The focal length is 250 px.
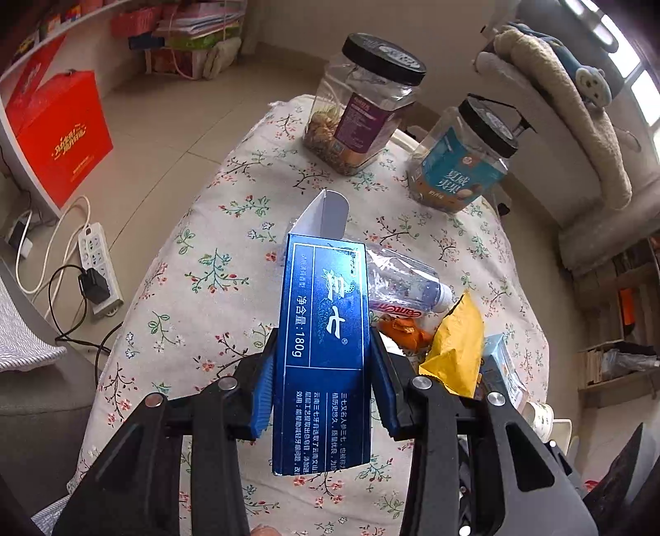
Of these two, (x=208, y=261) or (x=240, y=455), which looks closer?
(x=240, y=455)

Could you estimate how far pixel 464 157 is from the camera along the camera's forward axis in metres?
0.24

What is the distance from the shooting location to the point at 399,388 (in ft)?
0.25

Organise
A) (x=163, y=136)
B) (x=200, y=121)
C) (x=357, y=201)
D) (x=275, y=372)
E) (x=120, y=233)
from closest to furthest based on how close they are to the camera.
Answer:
(x=275, y=372) < (x=357, y=201) < (x=120, y=233) < (x=163, y=136) < (x=200, y=121)

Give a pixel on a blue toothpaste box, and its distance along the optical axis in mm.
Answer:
(324, 346), 100 mm

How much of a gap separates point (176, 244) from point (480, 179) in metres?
0.36

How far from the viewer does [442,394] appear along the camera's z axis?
6.8 centimetres

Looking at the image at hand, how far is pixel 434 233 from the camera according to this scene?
1.042 ft

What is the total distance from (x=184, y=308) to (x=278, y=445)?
161 mm

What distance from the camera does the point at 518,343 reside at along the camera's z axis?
311mm

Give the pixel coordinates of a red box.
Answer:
[62, 132]

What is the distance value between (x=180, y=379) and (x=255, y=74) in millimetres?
1120

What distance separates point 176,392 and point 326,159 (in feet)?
1.00

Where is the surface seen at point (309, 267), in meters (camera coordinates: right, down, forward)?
(-0.007, -0.002, 0.114)

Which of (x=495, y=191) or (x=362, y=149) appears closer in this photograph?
(x=362, y=149)

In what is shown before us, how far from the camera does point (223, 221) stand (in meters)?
0.24

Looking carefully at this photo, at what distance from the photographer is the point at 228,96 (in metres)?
0.70

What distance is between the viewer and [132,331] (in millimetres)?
171

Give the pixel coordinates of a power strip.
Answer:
[99, 264]

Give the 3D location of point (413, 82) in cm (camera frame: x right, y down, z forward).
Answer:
(8.9, -19.3, 19.2)
